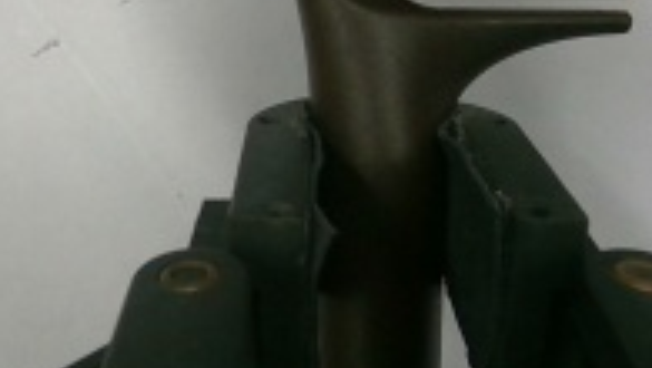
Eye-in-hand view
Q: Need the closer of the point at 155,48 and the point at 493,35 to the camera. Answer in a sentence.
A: In this photo, of the point at 155,48 and the point at 493,35, the one closer to the camera is the point at 493,35.
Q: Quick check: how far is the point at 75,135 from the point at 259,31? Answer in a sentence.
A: As the crow flies, the point at 75,135 to the point at 259,31 is 4.4cm.
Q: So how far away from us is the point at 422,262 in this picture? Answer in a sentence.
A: Looking through the camera, the point at 422,262 is about 9.3cm away.
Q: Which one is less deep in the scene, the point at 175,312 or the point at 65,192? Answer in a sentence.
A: Of the two, the point at 175,312 and the point at 65,192, the one nearest the camera is the point at 175,312.
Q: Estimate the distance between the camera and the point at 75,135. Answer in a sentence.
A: The camera sees the point at 75,135 at a depth of 15.0cm.
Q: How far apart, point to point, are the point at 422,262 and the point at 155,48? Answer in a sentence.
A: A straight line from the point at 422,262 to the point at 155,48 would be 8.3cm long.
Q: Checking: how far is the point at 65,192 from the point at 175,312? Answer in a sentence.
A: The point at 175,312 lies at a distance from the point at 65,192 of about 9.5cm.
